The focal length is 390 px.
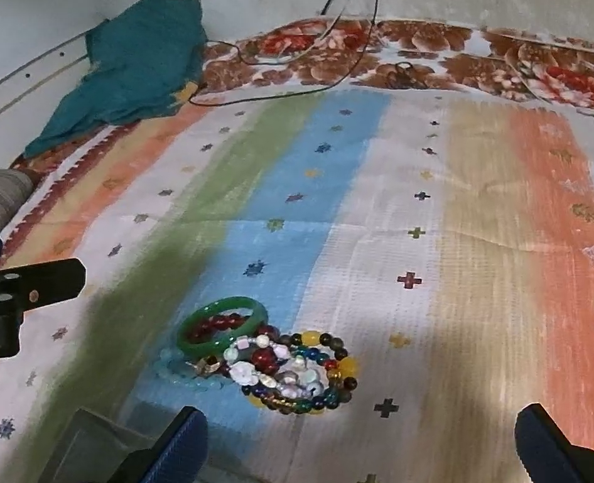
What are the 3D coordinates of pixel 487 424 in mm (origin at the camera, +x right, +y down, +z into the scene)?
(121, 116, 206)

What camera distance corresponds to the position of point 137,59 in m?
0.853

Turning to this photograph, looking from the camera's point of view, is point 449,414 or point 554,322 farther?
point 554,322

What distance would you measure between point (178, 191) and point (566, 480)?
1.690ft

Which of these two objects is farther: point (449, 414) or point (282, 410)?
point (282, 410)

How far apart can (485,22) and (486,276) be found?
805 millimetres

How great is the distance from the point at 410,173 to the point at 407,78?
14.67 inches

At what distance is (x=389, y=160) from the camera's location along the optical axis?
0.471 m

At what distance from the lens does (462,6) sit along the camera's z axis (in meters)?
0.769

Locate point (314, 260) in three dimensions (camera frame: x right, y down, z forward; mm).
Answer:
(16, 17, 354)

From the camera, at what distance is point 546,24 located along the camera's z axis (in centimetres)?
69.8

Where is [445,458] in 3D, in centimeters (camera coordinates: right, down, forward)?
(8.8, 13.1, 19.6)

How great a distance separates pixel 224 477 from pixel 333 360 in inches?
4.76

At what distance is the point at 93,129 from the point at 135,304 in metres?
0.682

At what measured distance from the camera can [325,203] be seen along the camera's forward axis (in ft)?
1.375

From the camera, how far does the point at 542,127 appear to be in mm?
508

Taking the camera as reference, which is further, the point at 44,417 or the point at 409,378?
the point at 44,417

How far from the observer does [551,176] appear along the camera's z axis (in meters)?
0.404

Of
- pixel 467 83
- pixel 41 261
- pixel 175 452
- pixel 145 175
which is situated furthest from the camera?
pixel 467 83

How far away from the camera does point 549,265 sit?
294 millimetres

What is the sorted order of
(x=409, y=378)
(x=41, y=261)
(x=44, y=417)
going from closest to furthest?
(x=409, y=378) < (x=44, y=417) < (x=41, y=261)

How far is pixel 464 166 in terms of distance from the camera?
1.447 feet

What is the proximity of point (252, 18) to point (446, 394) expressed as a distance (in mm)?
1090
